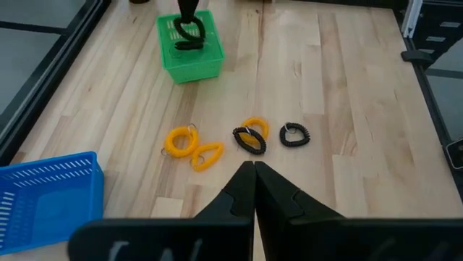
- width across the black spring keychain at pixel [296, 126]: 5 centimeters.
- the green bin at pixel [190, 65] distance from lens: 42 centimeters.
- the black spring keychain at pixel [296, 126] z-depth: 42 centimeters.
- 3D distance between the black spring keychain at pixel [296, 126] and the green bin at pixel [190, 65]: 22 centimeters.
